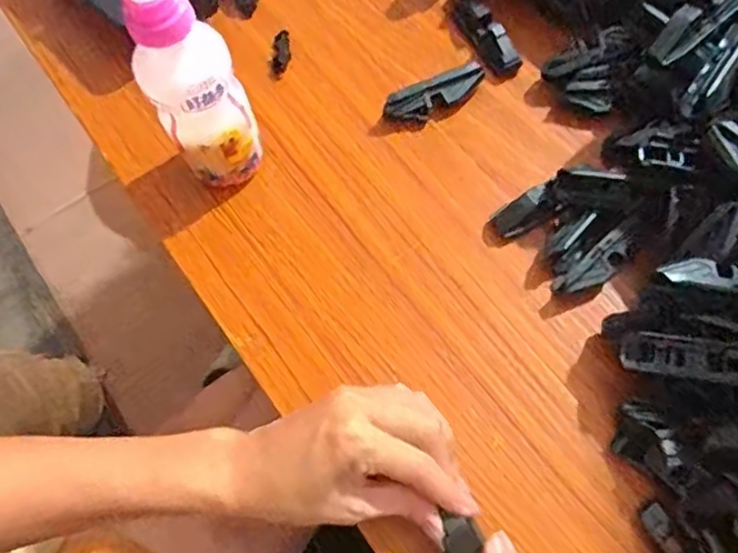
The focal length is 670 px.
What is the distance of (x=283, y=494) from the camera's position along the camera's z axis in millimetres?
316

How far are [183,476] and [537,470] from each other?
0.610 feet

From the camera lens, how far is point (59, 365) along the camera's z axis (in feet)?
3.411

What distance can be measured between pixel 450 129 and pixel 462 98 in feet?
0.075

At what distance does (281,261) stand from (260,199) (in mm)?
48

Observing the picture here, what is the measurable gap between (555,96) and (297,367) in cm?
25.0

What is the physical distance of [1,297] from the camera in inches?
47.09

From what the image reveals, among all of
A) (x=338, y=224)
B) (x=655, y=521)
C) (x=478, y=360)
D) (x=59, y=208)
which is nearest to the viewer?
(x=655, y=521)

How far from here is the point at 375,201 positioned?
1.433ft

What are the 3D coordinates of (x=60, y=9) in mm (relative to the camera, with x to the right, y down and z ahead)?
(-235, -204, 520)

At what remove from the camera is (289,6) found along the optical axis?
507 millimetres

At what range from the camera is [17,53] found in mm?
1400

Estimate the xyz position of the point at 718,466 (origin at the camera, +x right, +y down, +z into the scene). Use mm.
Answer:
(175, 95, 324)

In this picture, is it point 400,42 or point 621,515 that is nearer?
point 621,515

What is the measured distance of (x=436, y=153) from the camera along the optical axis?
1.470 ft

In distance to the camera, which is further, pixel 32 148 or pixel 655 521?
pixel 32 148

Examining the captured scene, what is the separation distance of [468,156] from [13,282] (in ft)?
3.360

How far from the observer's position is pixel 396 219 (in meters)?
0.430

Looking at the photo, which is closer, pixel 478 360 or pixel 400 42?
pixel 478 360

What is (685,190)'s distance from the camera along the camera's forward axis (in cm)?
36.4

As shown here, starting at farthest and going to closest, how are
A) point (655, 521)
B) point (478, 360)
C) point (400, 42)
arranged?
point (400, 42), point (478, 360), point (655, 521)

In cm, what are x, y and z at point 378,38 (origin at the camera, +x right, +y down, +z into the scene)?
(0.7, -17.8, 49.7)
